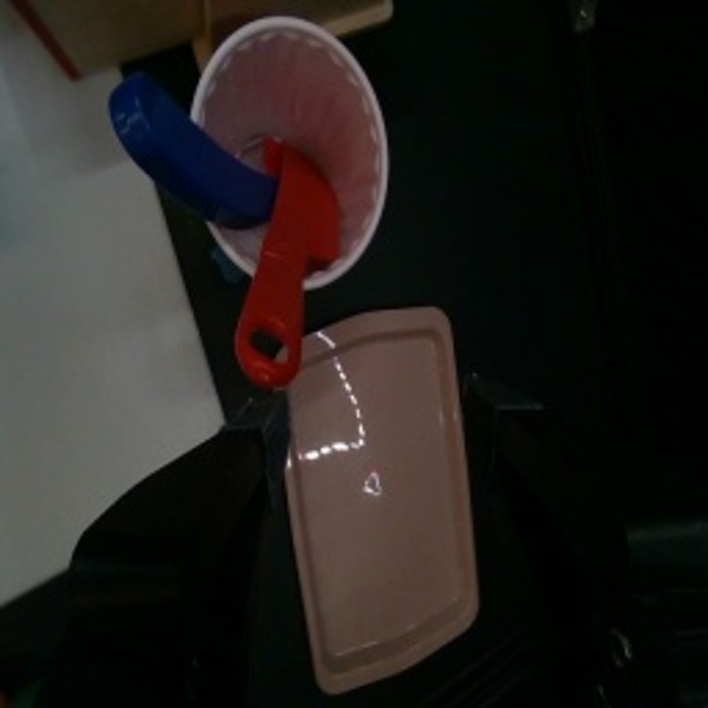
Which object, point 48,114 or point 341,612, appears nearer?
point 48,114

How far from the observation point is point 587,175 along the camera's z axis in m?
0.396

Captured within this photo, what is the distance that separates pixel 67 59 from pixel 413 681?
436 millimetres

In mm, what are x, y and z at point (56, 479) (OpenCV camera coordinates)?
(-196, 61, 280)

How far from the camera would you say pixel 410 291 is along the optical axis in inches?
13.98

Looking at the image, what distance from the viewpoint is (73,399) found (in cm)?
28.0

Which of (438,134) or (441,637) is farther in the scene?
(441,637)

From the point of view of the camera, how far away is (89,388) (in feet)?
0.927

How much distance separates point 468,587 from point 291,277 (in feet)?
1.026

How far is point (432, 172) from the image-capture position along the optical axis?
354 mm

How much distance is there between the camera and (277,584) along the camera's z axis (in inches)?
13.27

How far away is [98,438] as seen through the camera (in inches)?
11.29

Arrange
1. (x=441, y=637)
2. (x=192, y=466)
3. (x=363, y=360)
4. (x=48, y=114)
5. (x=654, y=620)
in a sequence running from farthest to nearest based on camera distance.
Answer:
(x=441, y=637) → (x=363, y=360) → (x=48, y=114) → (x=192, y=466) → (x=654, y=620)

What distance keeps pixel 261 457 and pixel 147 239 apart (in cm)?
22.4

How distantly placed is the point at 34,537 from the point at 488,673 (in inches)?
15.33

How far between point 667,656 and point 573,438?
39 mm

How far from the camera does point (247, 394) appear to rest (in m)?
0.317

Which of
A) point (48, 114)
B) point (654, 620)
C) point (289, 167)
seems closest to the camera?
point (654, 620)

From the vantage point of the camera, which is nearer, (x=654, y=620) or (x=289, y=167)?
(x=654, y=620)

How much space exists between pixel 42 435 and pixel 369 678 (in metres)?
0.287

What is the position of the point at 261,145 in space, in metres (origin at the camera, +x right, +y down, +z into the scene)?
(-0.050, -0.084, 0.229)

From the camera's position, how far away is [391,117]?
1.109 ft

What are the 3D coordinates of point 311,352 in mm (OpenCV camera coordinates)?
(-34, -2, 325)
